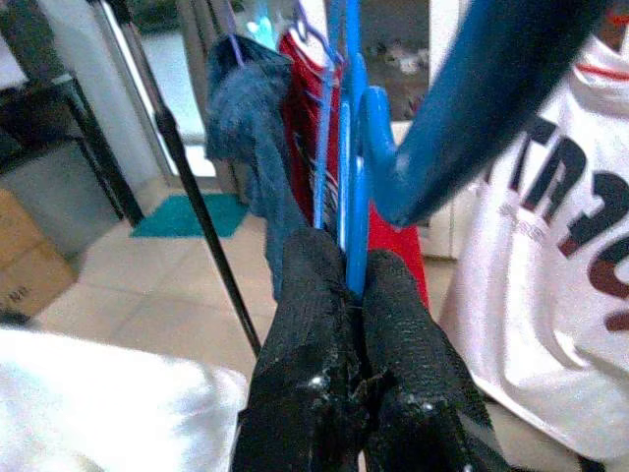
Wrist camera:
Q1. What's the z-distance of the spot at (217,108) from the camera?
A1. Roughly 17.3 inches.

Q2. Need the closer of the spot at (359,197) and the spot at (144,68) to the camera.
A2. The spot at (359,197) is closer.

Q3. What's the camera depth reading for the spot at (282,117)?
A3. 18.1 inches or so.

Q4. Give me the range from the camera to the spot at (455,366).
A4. I'd say 2.4 inches.

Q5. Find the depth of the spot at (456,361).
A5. 2.5 inches from the camera.

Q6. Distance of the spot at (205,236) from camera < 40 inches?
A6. Yes

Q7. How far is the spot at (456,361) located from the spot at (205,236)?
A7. About 27.4 inches, straight-line.

